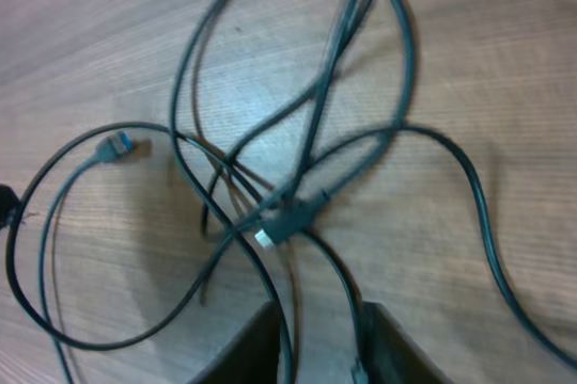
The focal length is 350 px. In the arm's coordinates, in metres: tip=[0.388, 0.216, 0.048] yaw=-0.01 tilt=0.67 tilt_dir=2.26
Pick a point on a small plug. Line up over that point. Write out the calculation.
Small plug: at (115, 147)
Spot straight below the gripper: (387, 281)
Gap right in the image ≈ -0.178 m
Gap up in the image ≈ 0.071 m
Image right, in the arm's axes = (cos(yaw), sin(yaw)) = (cos(-0.01), sin(-0.01)) = (1.000, -0.010)
Image up, in the arm's axes = (-sin(yaw), cos(yaw)) = (0.010, 1.000)
Move = gap right × image right + gap up × image up = -0.178 × (1.000, -0.010) + 0.071 × (0.010, 1.000) = (-0.177, 0.073) m
Target = tip + move = (0.388, 0.216) + (-0.177, 0.073) = (0.211, 0.289) m
Length of the move = √((-0.177)² + 0.073²) = 0.191 m
Lined up before the move (within 0.02 m)? 0.191 ≥ 0.02, so no
